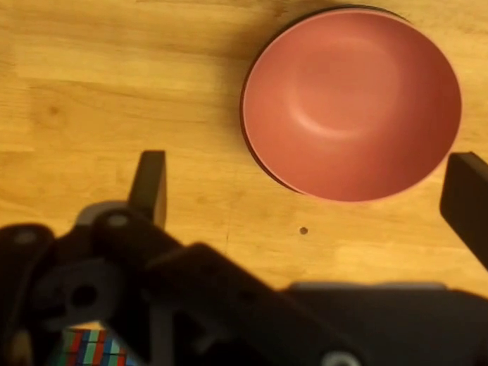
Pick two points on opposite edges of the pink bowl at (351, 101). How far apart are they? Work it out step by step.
True size ~ 19.0 cm
Edges: (241, 103), (460, 103)
Apparent size = 460 - 241 = 219 px
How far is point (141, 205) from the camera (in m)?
0.125
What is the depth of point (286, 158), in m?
0.489
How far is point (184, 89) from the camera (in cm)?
49.9
